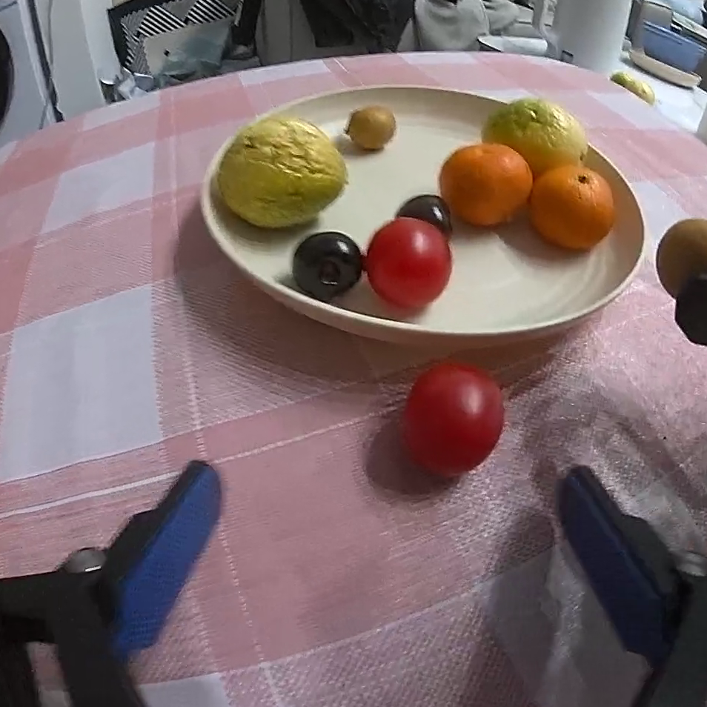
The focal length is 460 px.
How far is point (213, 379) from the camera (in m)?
0.175
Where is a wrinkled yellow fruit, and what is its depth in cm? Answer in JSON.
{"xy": [282, 171], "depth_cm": 19.1}
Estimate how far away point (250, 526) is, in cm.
13.9
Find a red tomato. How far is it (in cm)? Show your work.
Location: (451, 425)
Edges: (435, 473), (470, 367)
Size in the image = sqrt((470 - 435)^2 + (473 - 367)^2) = 112 px
Physical size ≈ 3.6 cm
Distance = focal length * physical size / size in the image = 460 * 3.6 / 112 = 14.8 cm
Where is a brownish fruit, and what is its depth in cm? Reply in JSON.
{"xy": [694, 248], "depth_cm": 11.7}
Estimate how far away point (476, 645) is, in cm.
11.7
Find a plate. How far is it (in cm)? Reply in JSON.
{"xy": [513, 288], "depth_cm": 20.8}
